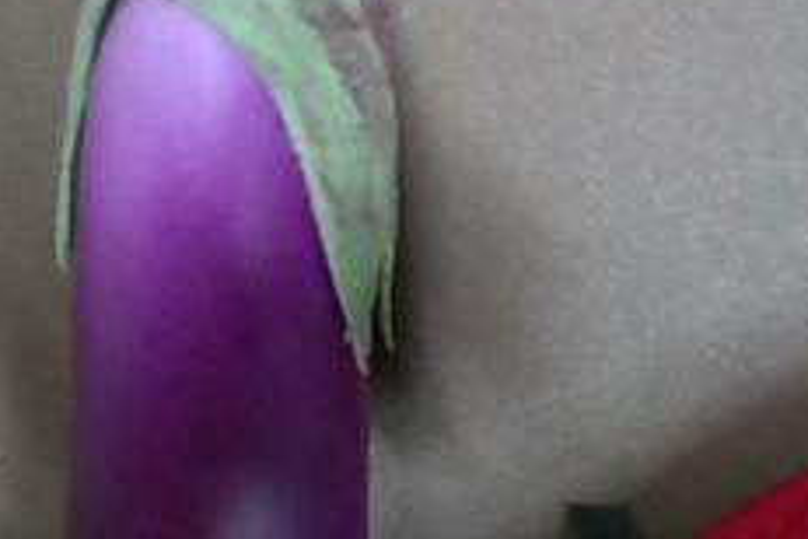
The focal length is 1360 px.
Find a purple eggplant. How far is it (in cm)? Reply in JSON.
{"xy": [229, 152], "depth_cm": 14.1}
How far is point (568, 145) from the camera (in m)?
0.174
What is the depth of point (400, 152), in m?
0.174
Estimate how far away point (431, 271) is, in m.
0.176
